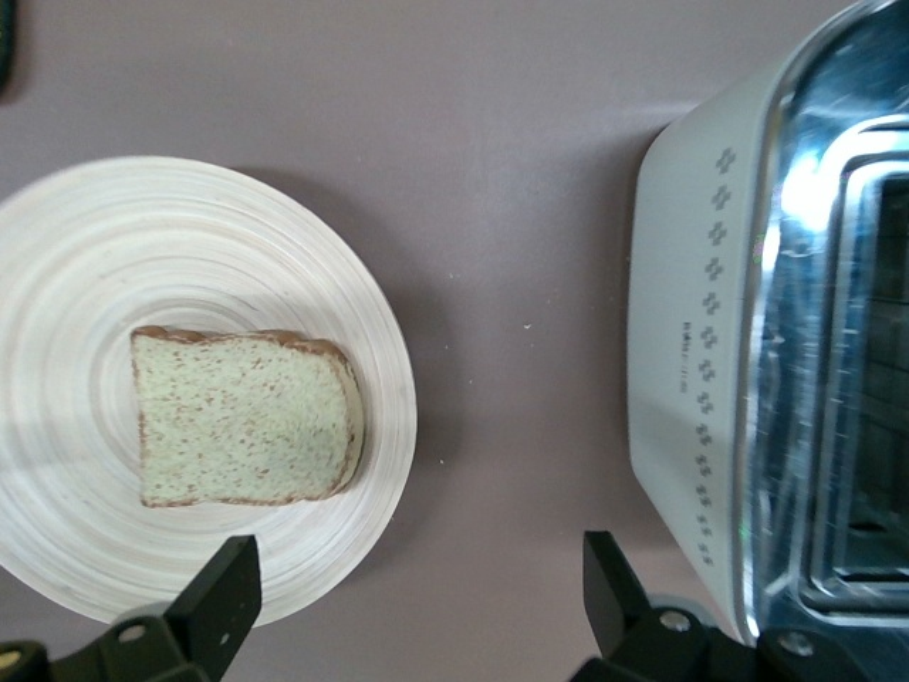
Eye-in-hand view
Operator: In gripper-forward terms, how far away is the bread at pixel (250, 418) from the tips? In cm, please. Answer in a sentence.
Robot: The approach-axis offset between the TCP and the bread at pixel (250, 418) is 18.5 cm.
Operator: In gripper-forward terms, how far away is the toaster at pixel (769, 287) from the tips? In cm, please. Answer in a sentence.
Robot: The approach-axis offset between the TCP and the toaster at pixel (769, 287) is 1.8 cm.
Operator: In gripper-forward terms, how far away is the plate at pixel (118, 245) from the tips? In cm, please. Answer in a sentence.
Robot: The approach-axis offset between the TCP and the plate at pixel (118, 245) is 19.5 cm.
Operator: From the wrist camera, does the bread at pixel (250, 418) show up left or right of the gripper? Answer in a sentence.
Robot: With the gripper as reference, the bread at pixel (250, 418) sits to the left.
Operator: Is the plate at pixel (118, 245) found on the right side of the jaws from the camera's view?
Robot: No.
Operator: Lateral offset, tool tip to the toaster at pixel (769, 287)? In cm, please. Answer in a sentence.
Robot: In the left-right direction, the toaster at pixel (769, 287) is displaced from the claw by 11.0 cm right.
